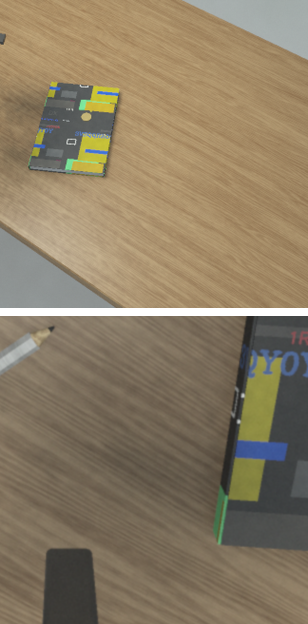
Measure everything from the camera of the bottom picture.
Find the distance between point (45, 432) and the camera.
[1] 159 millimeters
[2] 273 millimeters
2
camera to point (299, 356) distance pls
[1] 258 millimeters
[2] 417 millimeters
1
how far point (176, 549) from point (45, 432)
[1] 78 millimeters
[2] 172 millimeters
1
